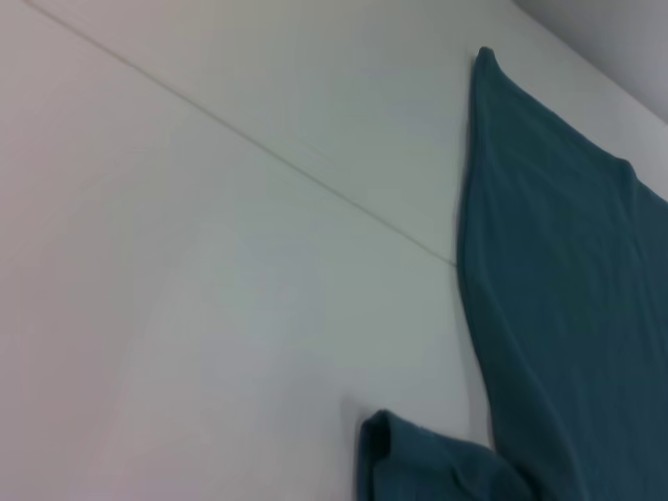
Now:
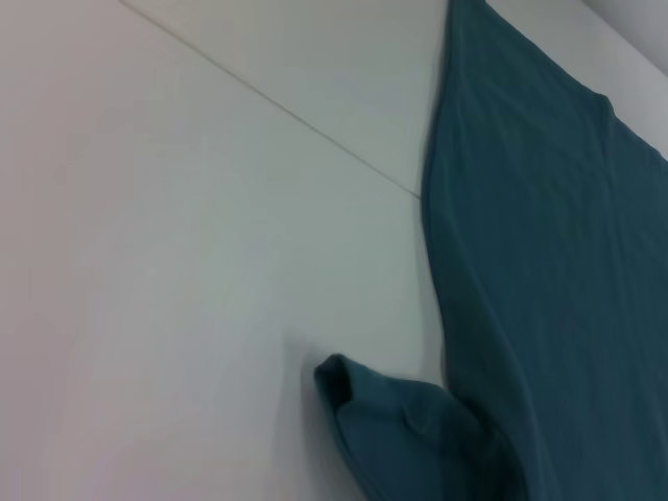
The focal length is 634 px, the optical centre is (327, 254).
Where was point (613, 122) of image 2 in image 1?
[636, 186]
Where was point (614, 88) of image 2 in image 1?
[634, 152]
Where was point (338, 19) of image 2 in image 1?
[371, 99]
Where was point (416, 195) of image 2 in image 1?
[452, 263]
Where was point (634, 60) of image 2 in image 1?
[651, 123]
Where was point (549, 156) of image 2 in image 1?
[576, 220]
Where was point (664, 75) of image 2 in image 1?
out of view
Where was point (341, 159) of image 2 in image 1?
[381, 230]
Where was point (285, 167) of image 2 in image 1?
[330, 240]
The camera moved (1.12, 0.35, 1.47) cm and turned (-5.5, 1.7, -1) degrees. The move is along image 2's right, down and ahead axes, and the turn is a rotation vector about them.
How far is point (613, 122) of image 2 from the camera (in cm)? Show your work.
In image 1: (636, 186)
Lens distortion: small
Corrected for the turn = (636, 186) rotated by (5.5, -1.7, 1) degrees = (619, 130)
Disparity in y = 130 − 122 = 8 px, too small to triangulate
Estimated depth ≈ 58.8 cm
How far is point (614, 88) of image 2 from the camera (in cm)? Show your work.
In image 1: (634, 152)
Lens distortion: small
Corrected for the turn = (634, 152) rotated by (5.5, -1.7, 1) degrees = (619, 96)
Disparity in y = 96 − 88 = 8 px, too small to triangulate
Estimated depth ≈ 66.6 cm
